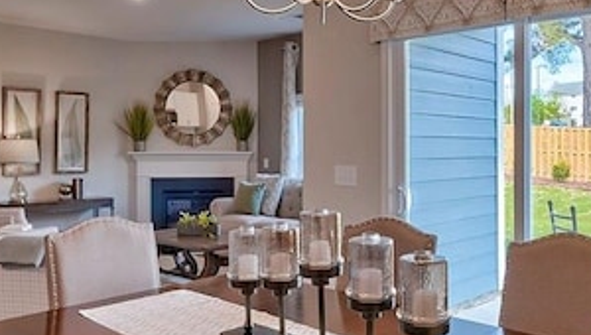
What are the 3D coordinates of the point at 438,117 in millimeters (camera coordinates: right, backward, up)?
(758, -3183, 265)

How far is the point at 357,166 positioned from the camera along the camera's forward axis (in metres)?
3.36

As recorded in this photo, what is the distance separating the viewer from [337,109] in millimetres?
3478

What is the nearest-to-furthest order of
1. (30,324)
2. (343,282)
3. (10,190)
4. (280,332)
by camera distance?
(280,332)
(30,324)
(343,282)
(10,190)

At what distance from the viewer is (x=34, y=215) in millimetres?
6717

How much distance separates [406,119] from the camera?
10.3ft

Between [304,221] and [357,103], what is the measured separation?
6.12 ft

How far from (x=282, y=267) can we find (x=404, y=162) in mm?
1741

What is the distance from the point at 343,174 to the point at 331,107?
0.40m

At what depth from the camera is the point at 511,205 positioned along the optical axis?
285cm

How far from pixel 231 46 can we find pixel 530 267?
662 centimetres

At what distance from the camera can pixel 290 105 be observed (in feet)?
23.8

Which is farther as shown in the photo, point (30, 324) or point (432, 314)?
point (30, 324)

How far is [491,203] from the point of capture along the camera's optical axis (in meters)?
3.00

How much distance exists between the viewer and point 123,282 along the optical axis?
2.33 m

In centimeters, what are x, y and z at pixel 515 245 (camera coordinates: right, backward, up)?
(68, -186, -24)

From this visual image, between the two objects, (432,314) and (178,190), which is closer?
(432,314)

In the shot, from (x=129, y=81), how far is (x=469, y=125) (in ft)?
18.0

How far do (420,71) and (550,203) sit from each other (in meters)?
0.95

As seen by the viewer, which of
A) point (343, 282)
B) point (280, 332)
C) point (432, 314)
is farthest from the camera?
point (343, 282)

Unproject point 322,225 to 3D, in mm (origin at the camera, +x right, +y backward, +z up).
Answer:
(71, -1552, -147)

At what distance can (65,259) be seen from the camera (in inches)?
86.2

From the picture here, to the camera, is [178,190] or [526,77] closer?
[526,77]
